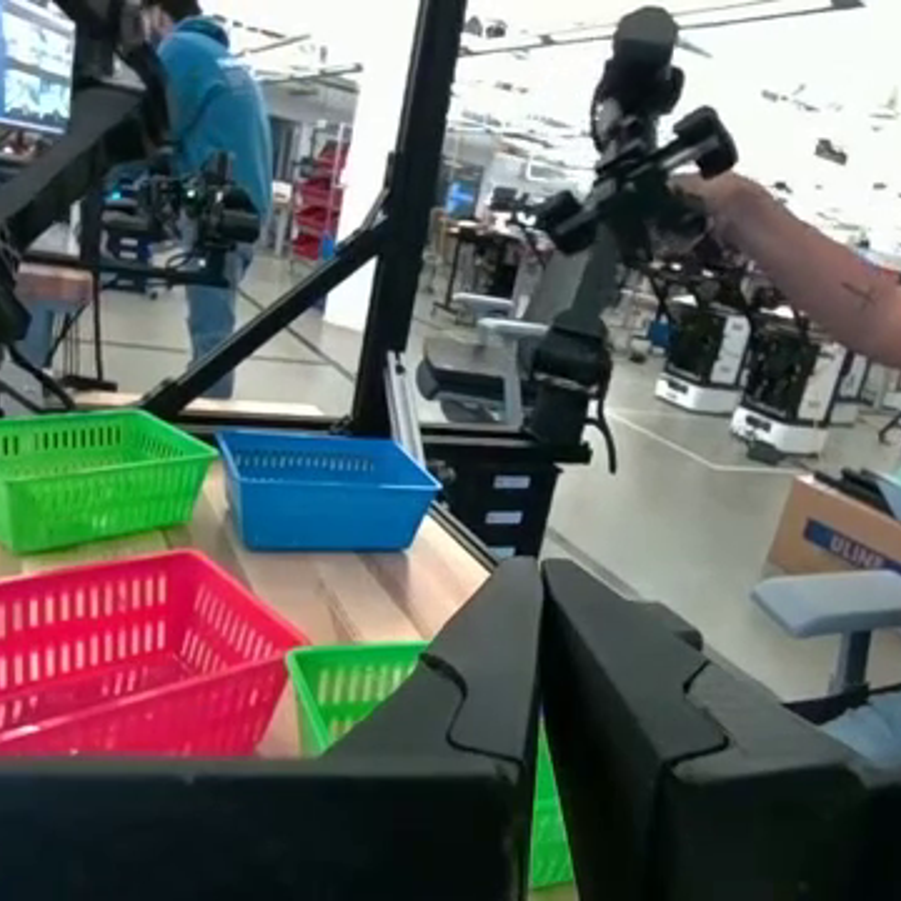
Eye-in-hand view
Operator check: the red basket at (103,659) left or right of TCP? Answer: Left.
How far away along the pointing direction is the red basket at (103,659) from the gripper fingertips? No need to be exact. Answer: ~253 millimetres.
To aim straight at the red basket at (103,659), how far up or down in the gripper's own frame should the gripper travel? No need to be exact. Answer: 182 millimetres down.
